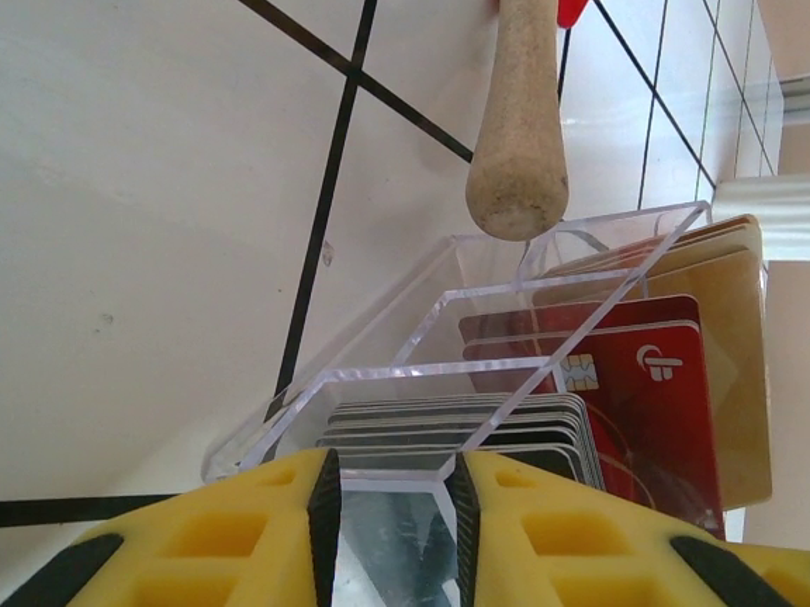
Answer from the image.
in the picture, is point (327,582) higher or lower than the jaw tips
Lower
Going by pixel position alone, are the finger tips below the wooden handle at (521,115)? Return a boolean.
True
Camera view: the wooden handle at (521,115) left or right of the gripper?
right
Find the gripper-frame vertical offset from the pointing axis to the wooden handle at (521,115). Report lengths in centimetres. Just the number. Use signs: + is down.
-4.8
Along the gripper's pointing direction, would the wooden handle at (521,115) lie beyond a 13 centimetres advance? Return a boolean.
False
